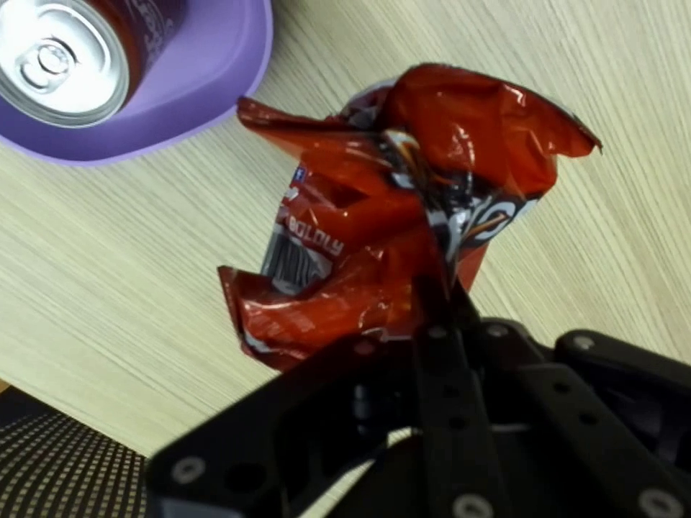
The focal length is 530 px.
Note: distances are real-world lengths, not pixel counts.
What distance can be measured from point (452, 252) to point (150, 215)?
27.8 cm

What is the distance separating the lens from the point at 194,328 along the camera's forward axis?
438 mm

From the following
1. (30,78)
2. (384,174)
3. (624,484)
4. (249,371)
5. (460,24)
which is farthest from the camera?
(249,371)

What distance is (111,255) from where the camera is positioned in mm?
388

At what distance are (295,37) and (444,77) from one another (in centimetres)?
17.2

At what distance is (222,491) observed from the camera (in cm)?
8.1

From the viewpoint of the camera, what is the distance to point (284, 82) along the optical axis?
31.1 centimetres

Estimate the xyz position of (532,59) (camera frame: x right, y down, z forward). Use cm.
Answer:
(10.9, -11.7, 30.7)

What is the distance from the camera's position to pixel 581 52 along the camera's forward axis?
12.04 inches

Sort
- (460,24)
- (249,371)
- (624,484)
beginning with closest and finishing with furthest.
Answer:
1. (624,484)
2. (460,24)
3. (249,371)

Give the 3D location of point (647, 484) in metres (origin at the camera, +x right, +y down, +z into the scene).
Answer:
(0.042, 0.031, 0.073)

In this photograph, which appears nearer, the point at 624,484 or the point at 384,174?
the point at 624,484

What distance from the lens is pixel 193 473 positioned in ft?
0.28

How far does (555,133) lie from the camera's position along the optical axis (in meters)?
0.15

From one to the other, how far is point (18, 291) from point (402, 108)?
378mm

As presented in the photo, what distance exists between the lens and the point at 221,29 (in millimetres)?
289

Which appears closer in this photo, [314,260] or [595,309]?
[314,260]

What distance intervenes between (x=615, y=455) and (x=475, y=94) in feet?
0.34

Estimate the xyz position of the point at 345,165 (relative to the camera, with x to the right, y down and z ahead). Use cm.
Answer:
(0.0, -2.6, 14.8)

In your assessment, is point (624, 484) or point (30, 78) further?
point (30, 78)

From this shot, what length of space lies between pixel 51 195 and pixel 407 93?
29.7 cm

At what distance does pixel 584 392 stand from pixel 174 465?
0.07 metres

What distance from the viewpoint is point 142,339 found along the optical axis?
17.51 inches
